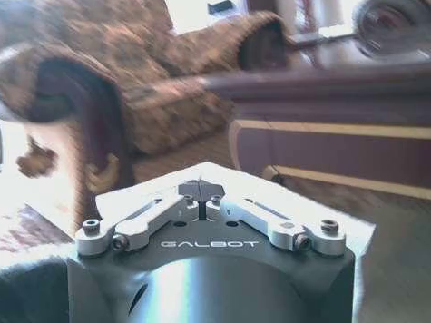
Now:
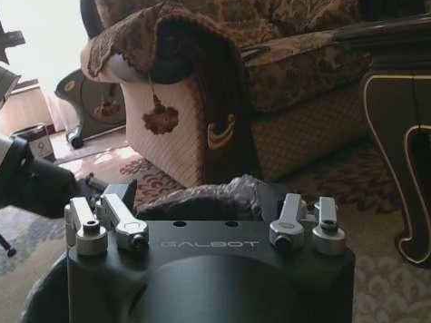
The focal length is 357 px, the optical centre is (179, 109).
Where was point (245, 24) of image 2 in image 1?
[134, 65]
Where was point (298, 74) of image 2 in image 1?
[180, 117]
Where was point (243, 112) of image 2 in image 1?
[126, 154]
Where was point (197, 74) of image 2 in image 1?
[79, 115]
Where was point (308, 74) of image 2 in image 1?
[190, 117]
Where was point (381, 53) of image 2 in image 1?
[244, 102]
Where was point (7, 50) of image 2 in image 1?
out of view
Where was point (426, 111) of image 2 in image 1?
[279, 156]
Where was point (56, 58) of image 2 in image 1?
out of view
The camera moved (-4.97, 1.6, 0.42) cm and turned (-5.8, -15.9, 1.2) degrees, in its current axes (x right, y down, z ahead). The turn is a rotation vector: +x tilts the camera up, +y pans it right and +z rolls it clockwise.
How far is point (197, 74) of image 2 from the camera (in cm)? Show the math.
Match in image 1: (79, 115)
Lens distortion: small
Corrected for the turn = (79, 115) rotated by (5.8, 15.9, -1.2) degrees = (180, 80)
Disparity in x = 180 - 197 = -17 px
Pixels from centre = 180 - 179 = 1 px
Depth = (focal length · move right - pixels from centre · move ahead) / disparity = (357 · (-4.97) - 1 · 0.42) / (-17) = (-1774.29 - 0.42) / (-17) = -1774.71 / (-17) = 104.4 cm
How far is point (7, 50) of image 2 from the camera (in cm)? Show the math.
Match in image 1: out of view, so can't triangulate
Depth by eye ≈ 335.8 cm
